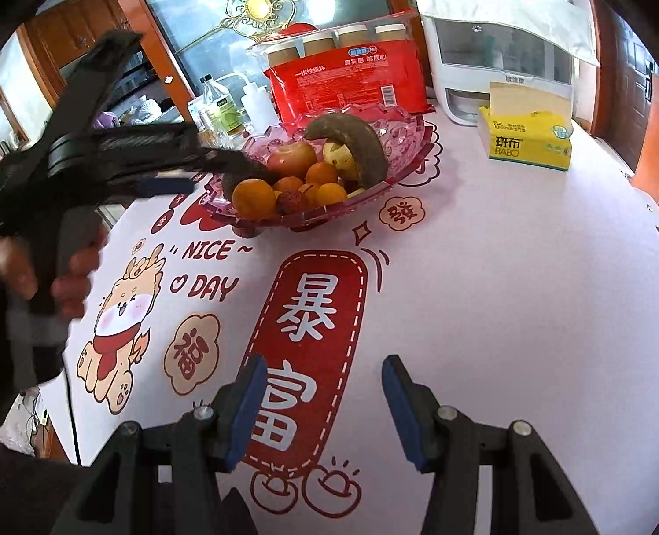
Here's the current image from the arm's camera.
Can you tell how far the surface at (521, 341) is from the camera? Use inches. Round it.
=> Looks like 6 inches.
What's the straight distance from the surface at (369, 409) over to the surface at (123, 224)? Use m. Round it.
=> Roughly 0.70 meters in a straight line.
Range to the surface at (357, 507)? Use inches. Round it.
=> It's roughly 5 inches from the lens.
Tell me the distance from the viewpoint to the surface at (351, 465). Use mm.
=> Looks like 146 millimeters.
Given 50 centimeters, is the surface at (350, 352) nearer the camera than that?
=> yes
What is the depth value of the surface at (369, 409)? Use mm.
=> 168 millimeters.
